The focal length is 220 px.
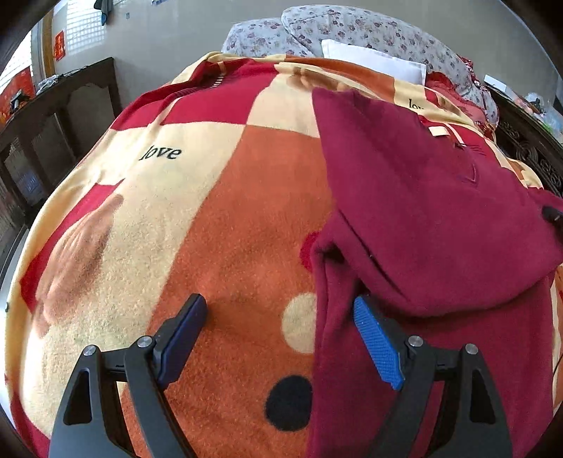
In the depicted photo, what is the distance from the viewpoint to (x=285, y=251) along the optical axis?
0.14m

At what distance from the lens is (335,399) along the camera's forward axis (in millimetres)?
90

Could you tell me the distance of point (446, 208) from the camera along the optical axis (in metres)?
0.15

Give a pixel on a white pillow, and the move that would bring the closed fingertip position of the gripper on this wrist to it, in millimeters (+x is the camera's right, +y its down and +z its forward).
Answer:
(372, 63), offset (320, -633, 384)

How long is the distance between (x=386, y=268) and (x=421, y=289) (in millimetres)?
28

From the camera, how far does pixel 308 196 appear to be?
0.553ft

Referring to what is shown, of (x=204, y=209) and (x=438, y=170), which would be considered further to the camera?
(x=438, y=170)

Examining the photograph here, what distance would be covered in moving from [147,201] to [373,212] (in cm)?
16.3

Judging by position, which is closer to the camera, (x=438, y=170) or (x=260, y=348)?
(x=260, y=348)

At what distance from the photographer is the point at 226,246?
0.14m

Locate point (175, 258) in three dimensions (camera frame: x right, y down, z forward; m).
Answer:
(-0.067, 0.013, 0.126)

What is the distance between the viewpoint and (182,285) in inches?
4.70

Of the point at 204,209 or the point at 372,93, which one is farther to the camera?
the point at 372,93

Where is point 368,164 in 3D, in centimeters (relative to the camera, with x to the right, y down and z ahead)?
(6.3, -5.2, 13.9)

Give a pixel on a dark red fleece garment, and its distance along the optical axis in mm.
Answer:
[422, 218], 135 mm

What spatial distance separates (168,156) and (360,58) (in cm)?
75.0

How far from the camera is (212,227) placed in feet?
0.47

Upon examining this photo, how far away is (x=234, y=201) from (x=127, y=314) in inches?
4.27

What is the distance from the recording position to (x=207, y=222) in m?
0.14
